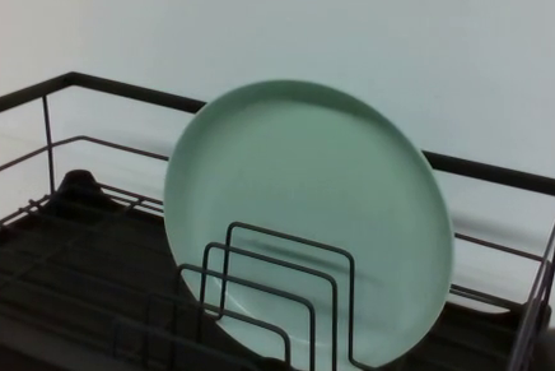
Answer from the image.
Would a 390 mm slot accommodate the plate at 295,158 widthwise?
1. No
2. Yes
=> 2
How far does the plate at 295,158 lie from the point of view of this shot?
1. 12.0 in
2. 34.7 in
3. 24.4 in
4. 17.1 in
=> 4
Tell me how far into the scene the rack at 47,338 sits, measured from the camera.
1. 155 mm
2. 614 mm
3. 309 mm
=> 3
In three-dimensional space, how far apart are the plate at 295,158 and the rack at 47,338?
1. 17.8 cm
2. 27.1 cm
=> 1
